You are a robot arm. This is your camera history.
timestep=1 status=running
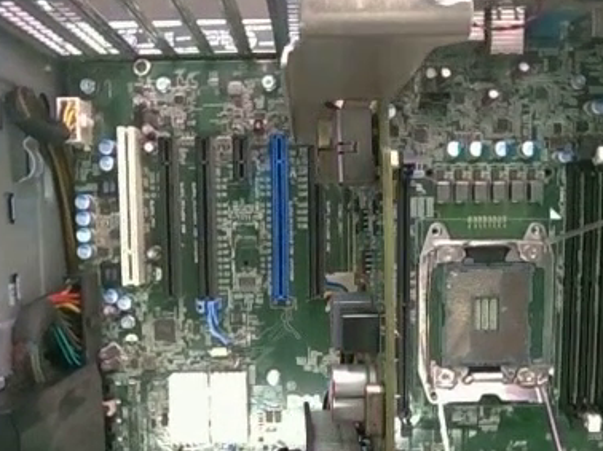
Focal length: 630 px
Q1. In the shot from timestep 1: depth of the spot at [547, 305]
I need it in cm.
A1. Relative to the camera, the spot at [547, 305] sits at a depth of 35.0 cm.

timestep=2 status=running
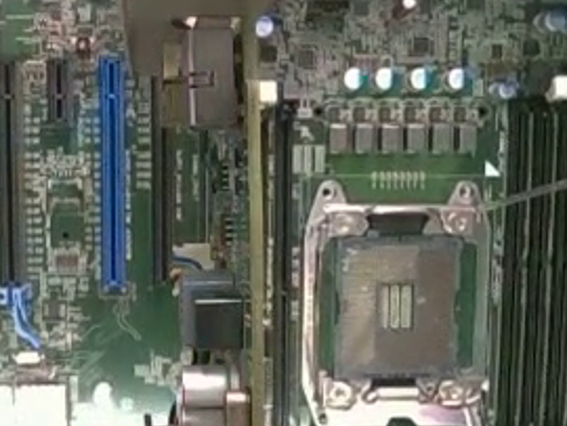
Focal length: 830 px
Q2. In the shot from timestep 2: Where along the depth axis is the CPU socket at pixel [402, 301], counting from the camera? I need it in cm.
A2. The range from the camera to the CPU socket at pixel [402, 301] is 34.9 cm.

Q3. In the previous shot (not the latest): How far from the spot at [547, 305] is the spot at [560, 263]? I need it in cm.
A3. Going straight from the spot at [560, 263] to the spot at [547, 305] covers 2.4 cm.

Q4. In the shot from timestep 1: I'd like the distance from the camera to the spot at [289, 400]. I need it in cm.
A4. The spot at [289, 400] sits 35.2 cm from the camera.

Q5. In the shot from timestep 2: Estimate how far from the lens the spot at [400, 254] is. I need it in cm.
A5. The range from the camera to the spot at [400, 254] is 34.8 cm.

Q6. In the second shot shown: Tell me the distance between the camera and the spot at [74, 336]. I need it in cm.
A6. The image puts the spot at [74, 336] at a depth of 33.0 cm.

